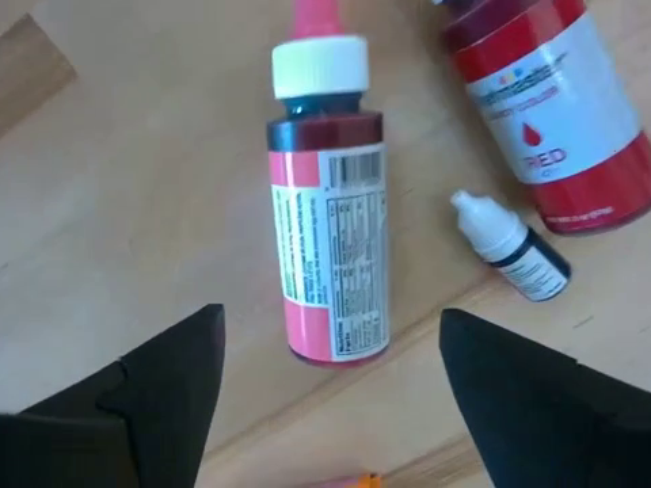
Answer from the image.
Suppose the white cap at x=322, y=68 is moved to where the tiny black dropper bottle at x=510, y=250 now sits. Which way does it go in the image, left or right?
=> Right
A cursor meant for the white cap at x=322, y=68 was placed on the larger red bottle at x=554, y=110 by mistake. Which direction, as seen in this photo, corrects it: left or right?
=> Left
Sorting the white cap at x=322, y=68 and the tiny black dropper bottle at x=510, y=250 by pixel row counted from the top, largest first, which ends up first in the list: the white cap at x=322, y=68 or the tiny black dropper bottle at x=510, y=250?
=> The tiny black dropper bottle
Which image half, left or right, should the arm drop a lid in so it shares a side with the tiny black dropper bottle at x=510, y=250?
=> Right
